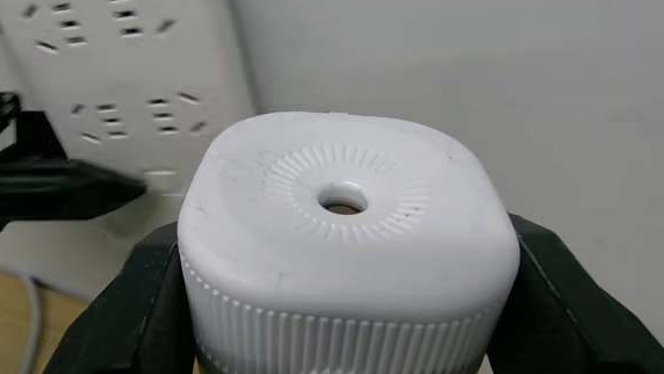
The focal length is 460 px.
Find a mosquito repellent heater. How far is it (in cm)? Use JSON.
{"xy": [345, 225], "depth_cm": 7.3}
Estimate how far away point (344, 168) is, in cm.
8.9
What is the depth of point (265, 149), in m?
0.09
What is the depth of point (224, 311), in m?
0.07
